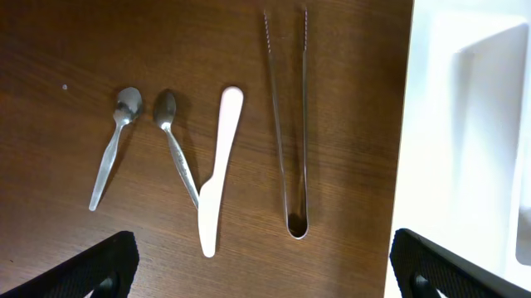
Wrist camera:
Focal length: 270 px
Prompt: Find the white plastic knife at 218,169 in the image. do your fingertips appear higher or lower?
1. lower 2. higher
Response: 1

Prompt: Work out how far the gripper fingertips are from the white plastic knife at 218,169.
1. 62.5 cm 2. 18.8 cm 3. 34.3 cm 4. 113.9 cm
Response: 2

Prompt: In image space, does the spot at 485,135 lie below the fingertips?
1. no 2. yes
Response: 1

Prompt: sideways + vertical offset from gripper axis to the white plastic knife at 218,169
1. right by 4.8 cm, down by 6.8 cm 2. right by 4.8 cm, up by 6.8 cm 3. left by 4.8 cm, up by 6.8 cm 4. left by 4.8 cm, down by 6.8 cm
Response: 4

